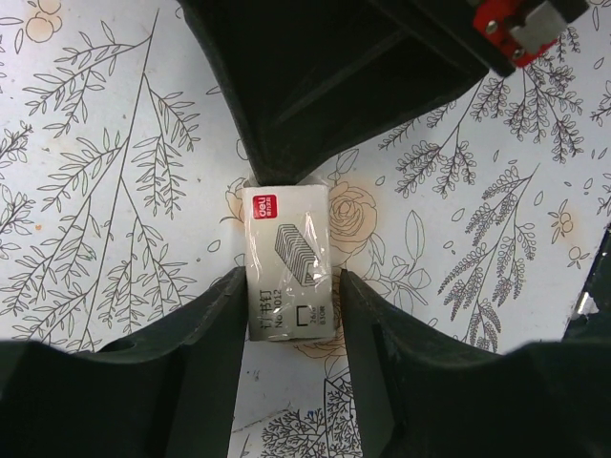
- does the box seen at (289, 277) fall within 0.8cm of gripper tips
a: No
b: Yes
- a: No
